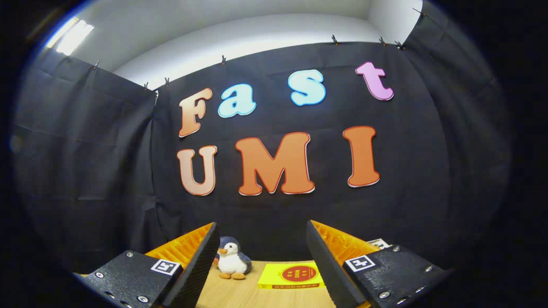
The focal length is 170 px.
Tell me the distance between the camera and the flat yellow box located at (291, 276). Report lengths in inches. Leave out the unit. 17.7
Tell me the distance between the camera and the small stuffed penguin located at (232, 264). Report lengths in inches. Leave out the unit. 19.5
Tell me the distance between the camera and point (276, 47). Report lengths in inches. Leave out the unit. 40.6
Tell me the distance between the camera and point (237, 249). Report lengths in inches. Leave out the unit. 21.8
